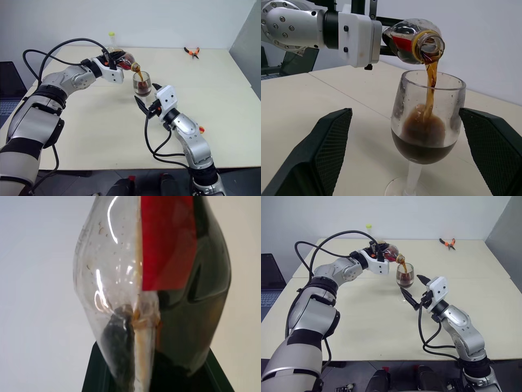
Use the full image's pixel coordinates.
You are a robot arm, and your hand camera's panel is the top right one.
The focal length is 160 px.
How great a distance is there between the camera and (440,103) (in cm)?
14.0

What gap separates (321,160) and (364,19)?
4.70 inches

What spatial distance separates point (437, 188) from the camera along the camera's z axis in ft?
0.81

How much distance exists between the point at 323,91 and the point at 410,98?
1.449 ft

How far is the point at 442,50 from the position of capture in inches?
5.72

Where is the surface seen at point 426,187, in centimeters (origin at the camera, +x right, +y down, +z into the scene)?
(5.6, 13.8, 24.7)

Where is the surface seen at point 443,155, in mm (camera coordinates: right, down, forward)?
(55, 58, 162)

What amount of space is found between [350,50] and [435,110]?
0.10 m

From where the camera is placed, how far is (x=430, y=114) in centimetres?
14.5

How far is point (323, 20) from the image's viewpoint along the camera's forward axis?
0.19 m

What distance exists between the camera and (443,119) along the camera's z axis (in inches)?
5.73

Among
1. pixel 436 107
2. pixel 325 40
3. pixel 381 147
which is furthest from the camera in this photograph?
pixel 381 147

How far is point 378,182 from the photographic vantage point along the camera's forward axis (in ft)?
0.82

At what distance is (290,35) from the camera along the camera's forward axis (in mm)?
190

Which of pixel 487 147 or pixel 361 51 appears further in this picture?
pixel 361 51

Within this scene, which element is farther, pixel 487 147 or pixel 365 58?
pixel 365 58

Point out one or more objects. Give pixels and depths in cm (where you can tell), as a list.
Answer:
- bottle (410, 39)
- drink (421, 149): 15.4 cm
- wine glass (427, 131)

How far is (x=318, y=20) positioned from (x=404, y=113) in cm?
14.9
